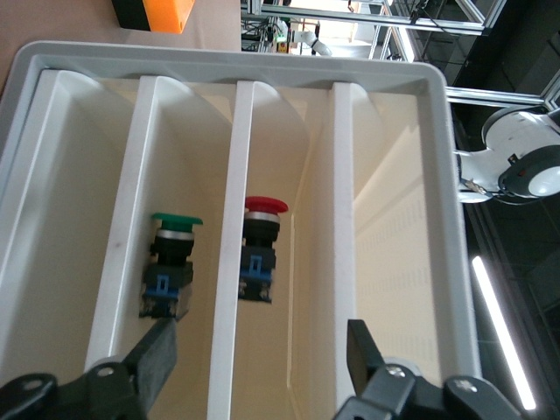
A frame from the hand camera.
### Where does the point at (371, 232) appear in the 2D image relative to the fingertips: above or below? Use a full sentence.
In the 2D image, the point at (371, 232) is above the fingertips.

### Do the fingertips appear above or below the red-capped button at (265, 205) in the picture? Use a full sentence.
The fingertips appear below the red-capped button at (265, 205) in the picture.

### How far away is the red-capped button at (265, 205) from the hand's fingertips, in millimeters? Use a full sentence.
Measured from the fingertips, the red-capped button at (265, 205) is 119 mm away.

